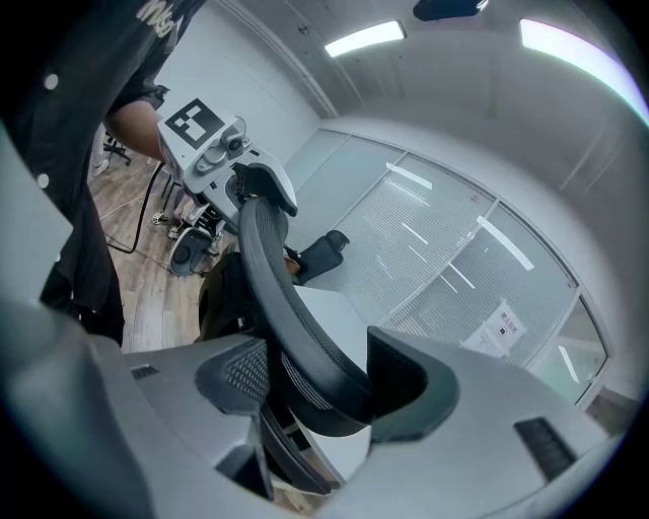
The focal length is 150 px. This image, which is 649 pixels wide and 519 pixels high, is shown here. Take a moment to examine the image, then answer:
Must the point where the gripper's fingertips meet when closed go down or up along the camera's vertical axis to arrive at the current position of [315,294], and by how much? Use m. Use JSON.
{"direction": "down", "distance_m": 0.218}

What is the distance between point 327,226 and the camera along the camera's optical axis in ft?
5.88

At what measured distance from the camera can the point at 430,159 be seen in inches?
50.48

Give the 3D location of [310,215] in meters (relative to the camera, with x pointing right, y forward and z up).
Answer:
(-0.193, 2.003, 0.529)

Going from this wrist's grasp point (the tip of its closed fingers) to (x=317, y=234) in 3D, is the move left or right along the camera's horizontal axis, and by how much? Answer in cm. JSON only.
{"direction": "left", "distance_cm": 8.2}

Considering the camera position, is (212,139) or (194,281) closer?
(212,139)

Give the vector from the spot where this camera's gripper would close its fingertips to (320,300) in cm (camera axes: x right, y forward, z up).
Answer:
(-2.3, 91.0, -25.6)

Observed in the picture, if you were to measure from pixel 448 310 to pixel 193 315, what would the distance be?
1.92m

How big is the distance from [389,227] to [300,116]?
2.96 meters

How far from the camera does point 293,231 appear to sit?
2109 mm

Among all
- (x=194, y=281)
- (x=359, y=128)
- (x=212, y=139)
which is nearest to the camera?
(x=212, y=139)

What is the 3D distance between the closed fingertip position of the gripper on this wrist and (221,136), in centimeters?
24.1

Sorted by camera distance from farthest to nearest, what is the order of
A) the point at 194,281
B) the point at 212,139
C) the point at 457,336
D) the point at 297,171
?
the point at 297,171 → the point at 194,281 → the point at 457,336 → the point at 212,139

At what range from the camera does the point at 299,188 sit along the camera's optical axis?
2.33 metres

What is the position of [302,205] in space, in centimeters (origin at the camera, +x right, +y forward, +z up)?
(-32.8, 215.8, 72.4)

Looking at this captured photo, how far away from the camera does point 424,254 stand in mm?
1154

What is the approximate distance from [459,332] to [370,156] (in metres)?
2.08

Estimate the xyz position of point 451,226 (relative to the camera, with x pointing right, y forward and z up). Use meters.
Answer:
(1.066, 1.072, 0.241)

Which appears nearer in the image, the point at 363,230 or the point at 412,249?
the point at 412,249

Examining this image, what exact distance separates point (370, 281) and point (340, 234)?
20.80 inches

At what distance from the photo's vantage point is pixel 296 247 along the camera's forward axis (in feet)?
6.50

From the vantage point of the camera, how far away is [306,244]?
74.36 inches

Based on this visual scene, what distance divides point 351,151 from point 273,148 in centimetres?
164.2

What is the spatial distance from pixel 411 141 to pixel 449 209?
40.59 inches

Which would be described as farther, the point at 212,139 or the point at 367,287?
the point at 367,287

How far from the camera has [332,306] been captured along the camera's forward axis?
1058 mm

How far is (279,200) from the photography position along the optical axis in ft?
0.67
